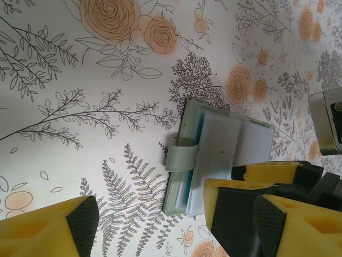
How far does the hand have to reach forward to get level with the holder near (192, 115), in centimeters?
Still 10.1 cm.

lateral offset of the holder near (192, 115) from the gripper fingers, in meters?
Estimate: 0.015 m right.

